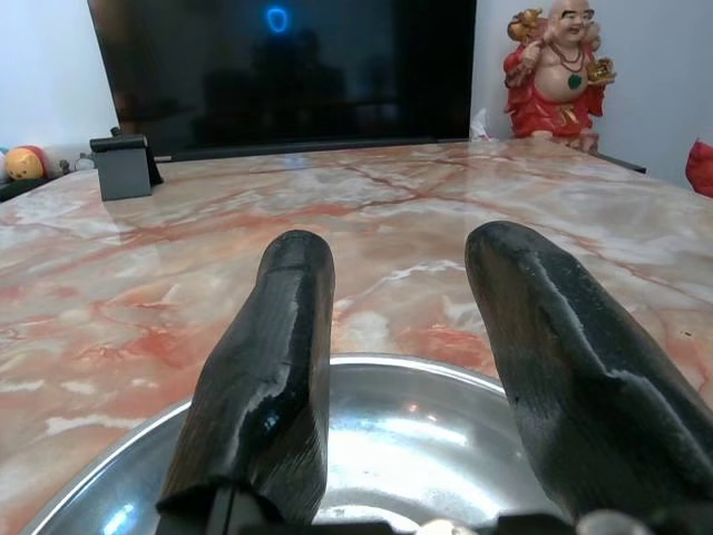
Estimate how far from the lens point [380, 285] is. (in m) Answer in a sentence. Point [380, 285] is at a depth of 0.331 meters.
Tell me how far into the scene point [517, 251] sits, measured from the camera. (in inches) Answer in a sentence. The camera sees point [517, 251] at a depth of 3.0 inches.
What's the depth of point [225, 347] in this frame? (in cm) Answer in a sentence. Seen from the camera, point [225, 347] lies at a depth of 6.3 centimeters.
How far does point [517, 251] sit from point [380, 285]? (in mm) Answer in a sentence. The Euclidean distance from point [380, 285] to point [517, 251] measures 255 millimeters.
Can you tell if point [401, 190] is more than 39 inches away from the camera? no
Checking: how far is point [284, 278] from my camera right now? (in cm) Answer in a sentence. Along the camera's viewing axis, point [284, 278] is 7.2 centimeters out.
